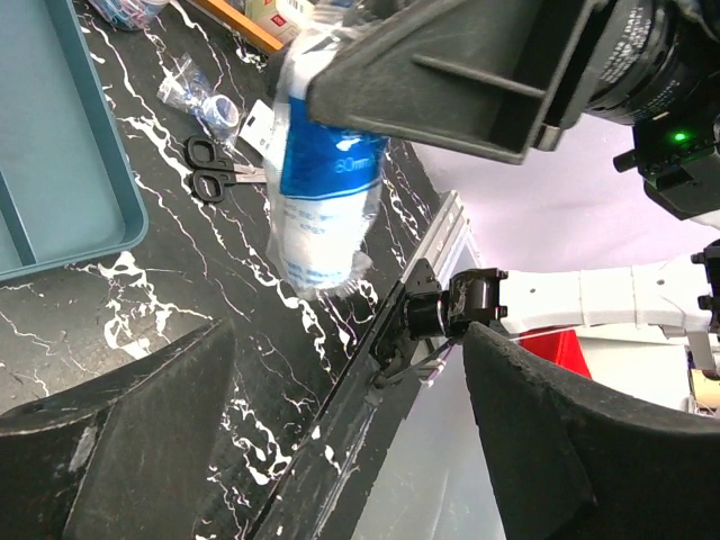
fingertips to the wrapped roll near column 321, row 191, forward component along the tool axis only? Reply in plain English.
Approx. 34 mm.

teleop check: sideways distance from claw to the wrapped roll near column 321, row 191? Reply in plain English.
Roughly 9 mm to the left.

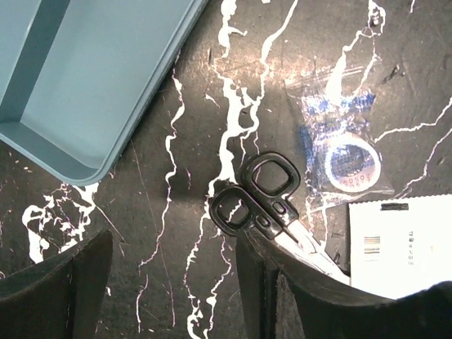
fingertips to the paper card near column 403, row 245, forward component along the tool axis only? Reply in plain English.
Approx. 20 mm.

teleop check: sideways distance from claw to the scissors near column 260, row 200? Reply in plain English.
Roughly 53 mm to the right.

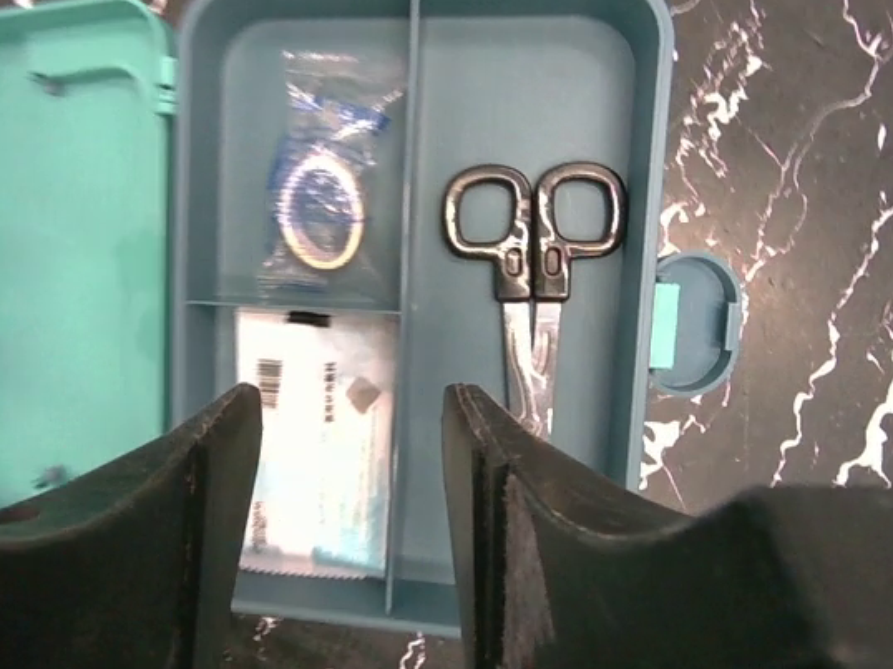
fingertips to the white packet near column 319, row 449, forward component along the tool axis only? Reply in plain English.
Approx. 34 mm.

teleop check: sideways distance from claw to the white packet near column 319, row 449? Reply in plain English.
Roughly 16 mm to the left.

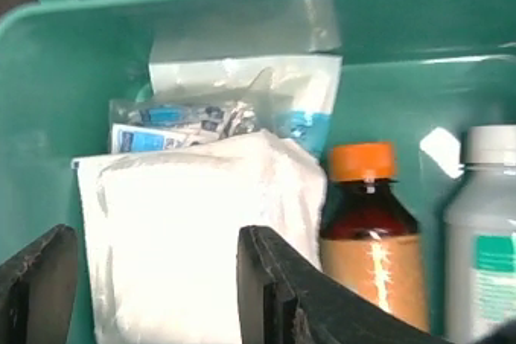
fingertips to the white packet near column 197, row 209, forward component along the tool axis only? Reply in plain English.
Approx. 63 mm.

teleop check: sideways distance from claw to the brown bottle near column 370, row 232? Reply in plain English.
Roughly 85 mm to the right.

